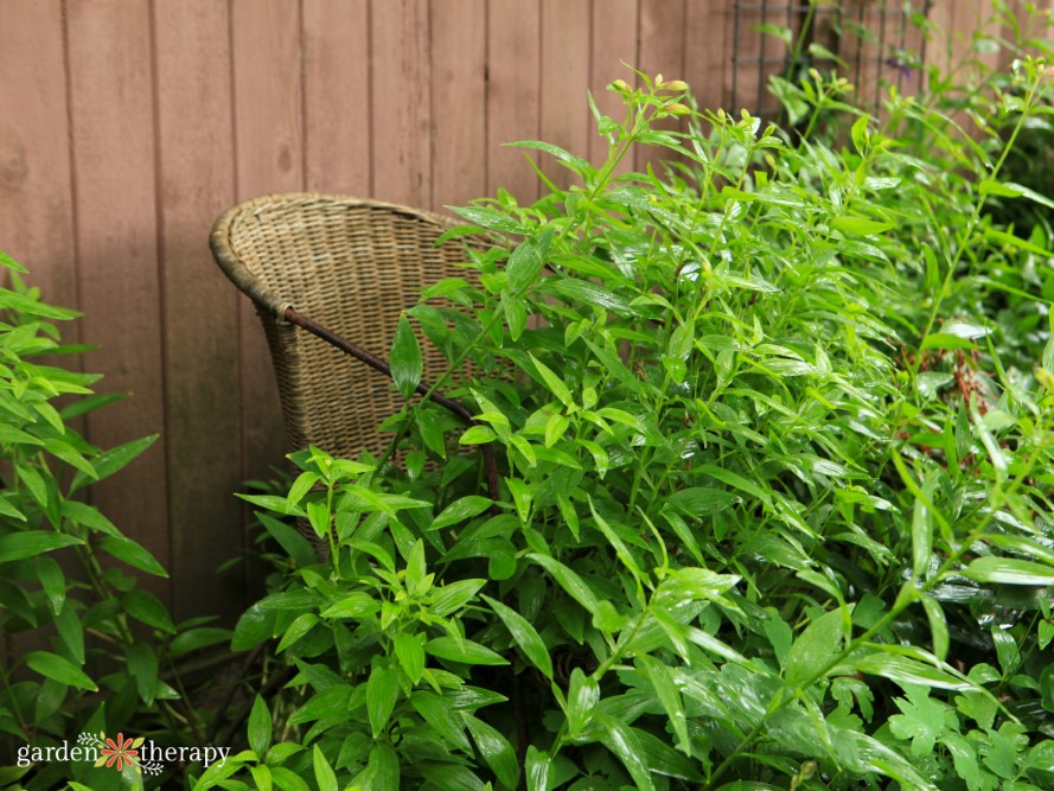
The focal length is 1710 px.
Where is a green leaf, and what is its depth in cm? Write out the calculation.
Location: (909, 671)
Edge pixels: (855, 662), (973, 686)
Size in pixels = √((973 − 855)² + (686 − 662)²) = 120 px
Real size ≈ 12.6 cm
Distance from the camera = focal length × real size / size in pixels = 1710 × 12.6 / 120 = 179.6 cm
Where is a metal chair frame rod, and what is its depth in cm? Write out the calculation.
Location: (420, 388)
Edge pixels: (289, 307), (496, 461)
Size in pixels = √((496 − 289)² + (461 − 307)²) = 258 px
Real size ≈ 34.8 cm
Distance from the camera = focal length × real size / size in pixels = 1710 × 34.8 / 258 = 230.7 cm
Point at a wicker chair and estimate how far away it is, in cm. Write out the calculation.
Location: (336, 295)
Edge pixels: (321, 196), (352, 457)
Size in pixels = √((352 − 321)² + (457 − 196)²) = 263 px
Real size ≈ 42.8 cm
Distance from the camera = focal length × real size / size in pixels = 1710 × 42.8 / 263 = 278.3 cm
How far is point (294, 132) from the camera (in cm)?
297.7
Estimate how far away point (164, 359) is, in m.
2.852
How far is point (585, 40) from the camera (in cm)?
345.7
